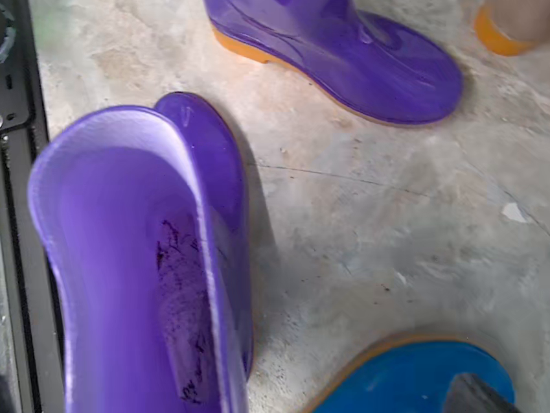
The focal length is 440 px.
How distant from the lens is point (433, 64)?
384 millimetres

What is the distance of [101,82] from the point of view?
16.30 inches

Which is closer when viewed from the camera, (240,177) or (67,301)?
(67,301)

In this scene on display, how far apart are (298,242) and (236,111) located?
130 mm

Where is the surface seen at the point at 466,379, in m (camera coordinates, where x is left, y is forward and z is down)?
(-0.039, 0.103, 0.033)

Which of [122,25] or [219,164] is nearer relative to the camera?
[219,164]

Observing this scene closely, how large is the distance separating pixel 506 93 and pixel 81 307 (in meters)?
0.423

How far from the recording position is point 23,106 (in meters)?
0.396

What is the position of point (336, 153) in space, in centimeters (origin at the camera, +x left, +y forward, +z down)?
(-5.6, 41.9, -4.9)

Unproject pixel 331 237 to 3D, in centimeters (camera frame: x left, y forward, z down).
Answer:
(-4.8, 41.0, 2.4)

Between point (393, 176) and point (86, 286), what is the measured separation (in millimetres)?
322

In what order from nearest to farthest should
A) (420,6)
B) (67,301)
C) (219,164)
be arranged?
(67,301) → (219,164) → (420,6)

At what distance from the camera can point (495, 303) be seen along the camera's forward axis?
0.411 m

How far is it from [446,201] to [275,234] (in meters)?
0.156

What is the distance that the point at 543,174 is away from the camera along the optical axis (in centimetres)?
42.6

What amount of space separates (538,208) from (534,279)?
58mm

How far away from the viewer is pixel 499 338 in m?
0.408

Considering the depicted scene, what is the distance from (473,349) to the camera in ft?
1.215

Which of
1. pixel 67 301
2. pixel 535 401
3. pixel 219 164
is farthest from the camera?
pixel 535 401

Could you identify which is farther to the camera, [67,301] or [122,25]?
[122,25]

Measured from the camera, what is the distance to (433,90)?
38.3 cm

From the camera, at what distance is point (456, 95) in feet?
1.280

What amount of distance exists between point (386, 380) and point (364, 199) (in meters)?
0.140
